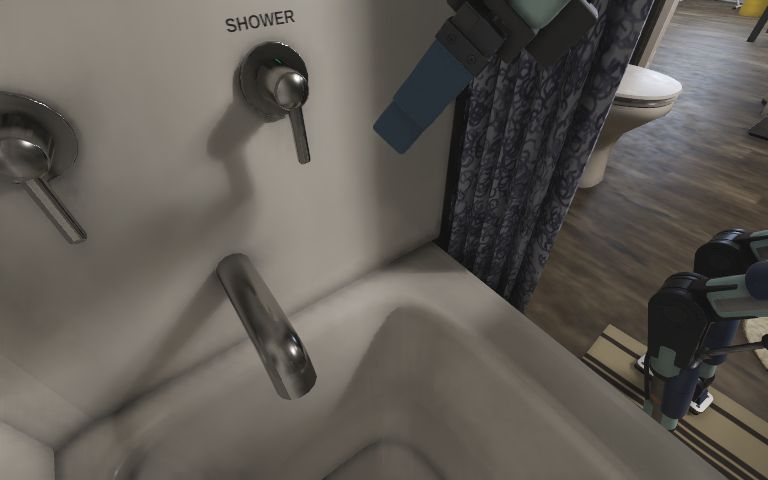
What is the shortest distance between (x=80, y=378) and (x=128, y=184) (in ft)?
0.79

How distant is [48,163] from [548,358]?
564 mm

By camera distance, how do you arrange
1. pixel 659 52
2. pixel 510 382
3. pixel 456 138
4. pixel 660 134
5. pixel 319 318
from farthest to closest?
pixel 659 52
pixel 660 134
pixel 456 138
pixel 319 318
pixel 510 382

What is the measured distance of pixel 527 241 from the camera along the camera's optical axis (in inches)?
23.18

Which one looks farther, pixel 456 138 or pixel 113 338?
pixel 456 138

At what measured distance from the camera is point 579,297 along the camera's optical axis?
1.15m

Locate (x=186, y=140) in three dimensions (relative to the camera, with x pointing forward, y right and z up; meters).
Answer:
(0.330, -0.182, 0.092)

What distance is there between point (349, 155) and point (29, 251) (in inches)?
12.55

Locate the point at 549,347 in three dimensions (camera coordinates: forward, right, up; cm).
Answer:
(50.6, 23.4, -15.2)

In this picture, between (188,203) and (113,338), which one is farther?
(113,338)

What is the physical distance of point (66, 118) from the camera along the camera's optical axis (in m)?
0.27

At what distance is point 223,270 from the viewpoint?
1.353 ft

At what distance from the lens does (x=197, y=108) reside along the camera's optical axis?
321mm

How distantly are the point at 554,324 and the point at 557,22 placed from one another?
3.381ft

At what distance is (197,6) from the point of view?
282 mm

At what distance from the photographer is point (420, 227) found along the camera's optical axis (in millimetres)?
632

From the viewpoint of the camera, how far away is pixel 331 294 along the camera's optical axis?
1.915ft

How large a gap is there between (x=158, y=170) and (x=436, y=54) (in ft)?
0.90

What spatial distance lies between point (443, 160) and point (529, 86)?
0.16m

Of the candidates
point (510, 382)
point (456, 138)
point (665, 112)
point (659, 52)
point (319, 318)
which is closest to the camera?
point (510, 382)

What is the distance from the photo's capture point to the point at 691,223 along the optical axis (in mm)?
1404

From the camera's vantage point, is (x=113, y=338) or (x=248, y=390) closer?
(x=113, y=338)

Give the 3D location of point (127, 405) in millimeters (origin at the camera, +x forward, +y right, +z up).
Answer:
(456, -327, -211)
